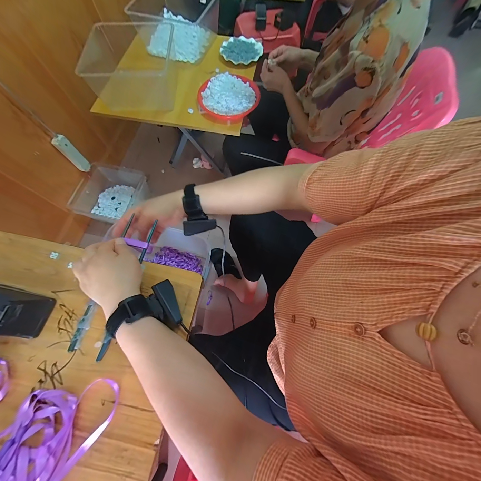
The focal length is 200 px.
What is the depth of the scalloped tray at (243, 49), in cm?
91.4
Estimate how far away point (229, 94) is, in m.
0.777
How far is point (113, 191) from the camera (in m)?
1.050
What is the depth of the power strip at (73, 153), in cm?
96.1
